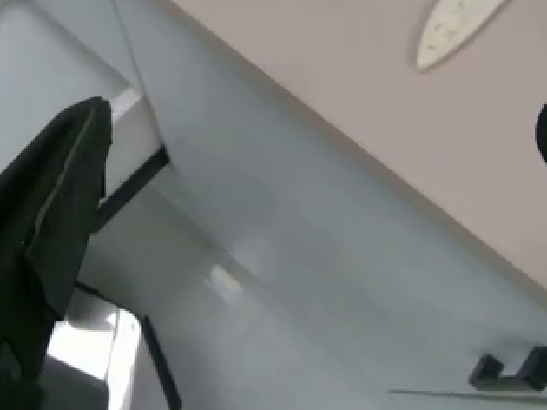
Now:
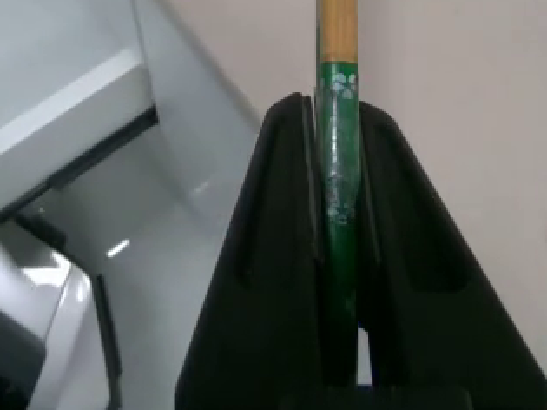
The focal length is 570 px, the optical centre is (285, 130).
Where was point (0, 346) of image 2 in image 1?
[68, 395]
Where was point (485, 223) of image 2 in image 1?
[354, 54]
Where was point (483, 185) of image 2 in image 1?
[349, 33]
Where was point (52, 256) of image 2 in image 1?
[101, 305]
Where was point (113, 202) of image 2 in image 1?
[149, 263]
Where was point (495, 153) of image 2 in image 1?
[354, 14]
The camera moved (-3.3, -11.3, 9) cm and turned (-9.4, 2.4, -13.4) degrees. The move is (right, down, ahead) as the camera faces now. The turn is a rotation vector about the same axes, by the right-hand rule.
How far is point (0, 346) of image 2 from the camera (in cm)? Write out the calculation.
In image 1: (68, 395)
Lens distortion: small
With the camera's turn undone = (68, 395) rotated by (9.4, -2.4, 13.4) degrees = (9, 236)
Disparity in y = 236 - 346 = -110 px
Pixels from centre = 236 - 130 = 106 px
Depth = (focal length * move down - pixels from centre * move ahead) / disparity = (570 * (-11.3) - 106 * 9) / (-110) = (-6441 - 954) / (-110) = -7395 / (-110) = 67.2 cm
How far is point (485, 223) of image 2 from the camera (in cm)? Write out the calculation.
In image 1: (354, 54)
Lens distortion: small
With the camera's turn undone = (354, 54) rotated by (9.4, -2.4, 13.4) degrees = (359, -27)
Disparity in y = -27 - 223 = -250 px
Pixels from centre = -27 - 130 = -157 px
Depth = (focal length * move down - pixels from centre * move ahead) / disparity = (570 * (-11.3) - (-157) * 9) / (-250) = (-6441 - (-1413)) / (-250) = -5028 / (-250) = 20.1 cm
